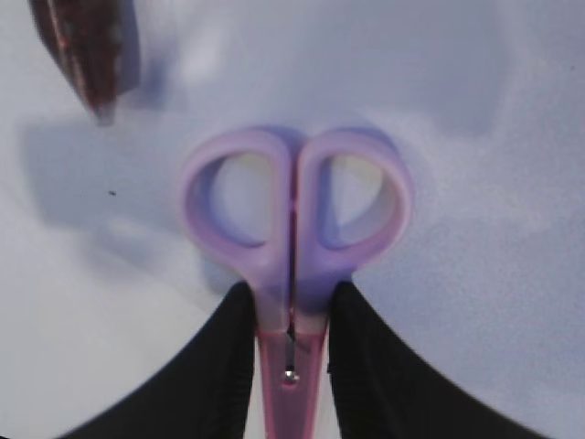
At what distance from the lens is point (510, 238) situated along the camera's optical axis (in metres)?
0.107

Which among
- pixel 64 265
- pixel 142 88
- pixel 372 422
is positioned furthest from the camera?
pixel 64 265

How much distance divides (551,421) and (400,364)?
0.095m

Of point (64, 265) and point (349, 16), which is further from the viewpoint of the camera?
point (64, 265)

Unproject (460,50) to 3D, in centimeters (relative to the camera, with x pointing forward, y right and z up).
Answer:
(8.7, 3.2, 2.9)

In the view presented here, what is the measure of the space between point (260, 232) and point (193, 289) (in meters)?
0.027

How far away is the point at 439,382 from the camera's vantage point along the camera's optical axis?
0.074 m

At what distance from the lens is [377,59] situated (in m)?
0.088

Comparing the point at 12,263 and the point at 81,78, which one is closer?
the point at 81,78

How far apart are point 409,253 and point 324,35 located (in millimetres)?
56

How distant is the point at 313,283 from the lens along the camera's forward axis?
4.36 inches

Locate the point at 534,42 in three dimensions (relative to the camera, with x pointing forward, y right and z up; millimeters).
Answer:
(86, 45, 30)

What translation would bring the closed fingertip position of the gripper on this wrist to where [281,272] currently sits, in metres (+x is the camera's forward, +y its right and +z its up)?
(-0.013, -0.002, 0.008)

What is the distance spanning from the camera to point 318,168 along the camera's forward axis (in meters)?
0.098

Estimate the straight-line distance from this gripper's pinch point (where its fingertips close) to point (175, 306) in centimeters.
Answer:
3.2

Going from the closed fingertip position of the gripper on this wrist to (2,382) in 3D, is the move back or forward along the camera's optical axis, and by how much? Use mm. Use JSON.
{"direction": "forward", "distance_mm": 21}

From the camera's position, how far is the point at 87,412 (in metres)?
0.147

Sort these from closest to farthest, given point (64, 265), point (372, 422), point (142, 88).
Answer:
point (372, 422) → point (142, 88) → point (64, 265)

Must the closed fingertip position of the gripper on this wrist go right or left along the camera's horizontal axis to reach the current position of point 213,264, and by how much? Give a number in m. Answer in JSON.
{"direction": "left", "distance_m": 0.019}

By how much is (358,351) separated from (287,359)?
44mm

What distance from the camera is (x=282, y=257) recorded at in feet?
0.350

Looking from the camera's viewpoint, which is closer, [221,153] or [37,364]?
[221,153]

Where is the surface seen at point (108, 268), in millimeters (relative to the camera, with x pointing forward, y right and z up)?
(117, -48, -17)

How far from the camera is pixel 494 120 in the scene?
9.3 centimetres

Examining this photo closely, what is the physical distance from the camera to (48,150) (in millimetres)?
101

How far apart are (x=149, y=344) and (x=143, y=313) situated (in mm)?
12

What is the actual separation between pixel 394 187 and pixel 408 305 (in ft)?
0.122
